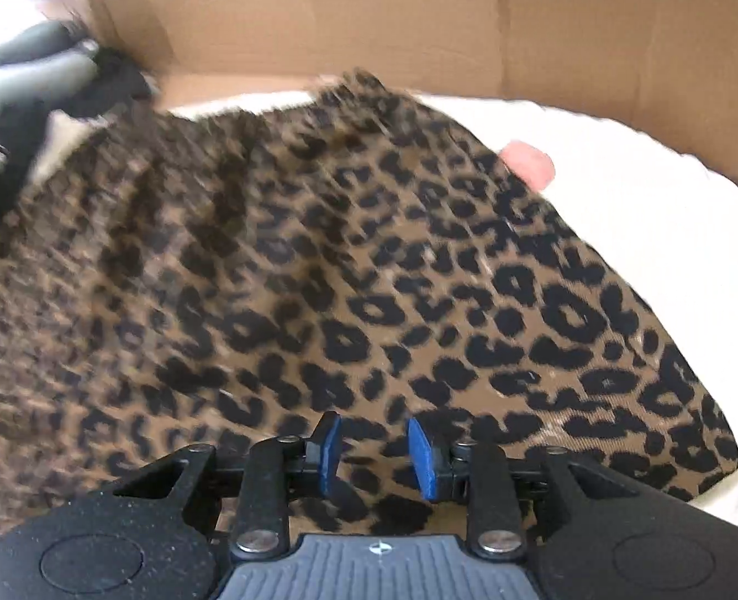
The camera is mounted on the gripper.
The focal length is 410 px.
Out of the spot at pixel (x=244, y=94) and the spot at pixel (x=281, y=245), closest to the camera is the spot at pixel (x=281, y=245).
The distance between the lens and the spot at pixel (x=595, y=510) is 0.057 m.
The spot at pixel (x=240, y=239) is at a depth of 0.249 m.
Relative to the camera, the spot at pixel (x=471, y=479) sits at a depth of 0.077 m.
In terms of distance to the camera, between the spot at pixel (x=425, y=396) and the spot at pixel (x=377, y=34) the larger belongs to the spot at pixel (x=377, y=34).
